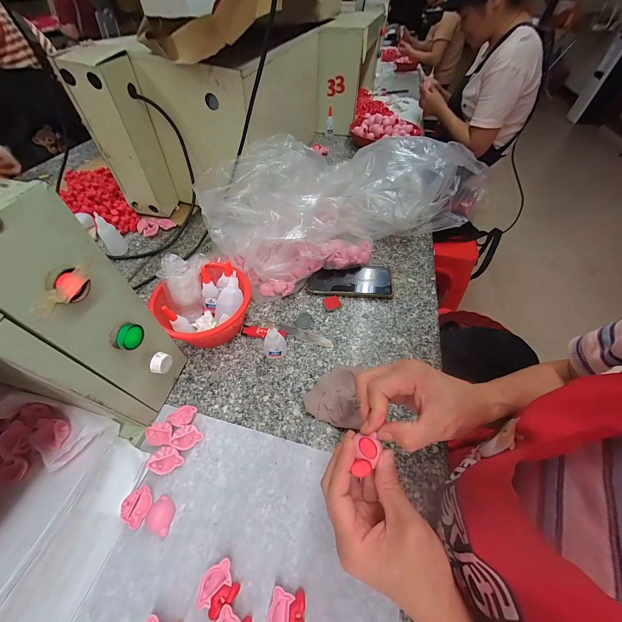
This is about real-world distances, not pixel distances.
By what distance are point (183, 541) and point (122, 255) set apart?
0.542 metres

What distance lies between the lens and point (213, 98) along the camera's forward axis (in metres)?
0.475

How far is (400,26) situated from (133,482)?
2.829m

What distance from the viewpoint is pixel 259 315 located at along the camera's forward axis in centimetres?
47.2

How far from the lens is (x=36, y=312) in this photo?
196 millimetres

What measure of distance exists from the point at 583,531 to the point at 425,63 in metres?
2.348

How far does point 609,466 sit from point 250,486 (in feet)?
1.051

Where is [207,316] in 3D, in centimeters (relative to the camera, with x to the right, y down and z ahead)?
(-17.3, 0.9, 43.6)

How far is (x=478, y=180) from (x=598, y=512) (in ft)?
4.163

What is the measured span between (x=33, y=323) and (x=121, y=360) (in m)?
0.096

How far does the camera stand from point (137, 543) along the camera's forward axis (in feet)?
0.913

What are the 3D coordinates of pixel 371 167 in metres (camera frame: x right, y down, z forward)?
(0.106, -0.252, 0.461)

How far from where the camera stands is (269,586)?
0.261 metres

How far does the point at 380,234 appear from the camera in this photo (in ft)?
1.859

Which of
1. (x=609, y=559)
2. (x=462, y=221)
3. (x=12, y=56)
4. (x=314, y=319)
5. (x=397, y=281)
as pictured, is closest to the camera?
(x=609, y=559)

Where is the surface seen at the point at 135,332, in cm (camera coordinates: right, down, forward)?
(-18.6, 2.2, 27.7)

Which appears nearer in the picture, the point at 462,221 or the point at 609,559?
the point at 609,559

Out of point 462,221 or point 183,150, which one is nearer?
point 183,150

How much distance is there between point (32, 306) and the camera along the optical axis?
193mm

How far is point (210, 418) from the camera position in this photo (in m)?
0.360

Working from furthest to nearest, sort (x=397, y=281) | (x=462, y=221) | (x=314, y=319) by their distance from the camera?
(x=462, y=221)
(x=397, y=281)
(x=314, y=319)

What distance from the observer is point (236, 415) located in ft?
1.197

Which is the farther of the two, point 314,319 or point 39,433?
point 314,319
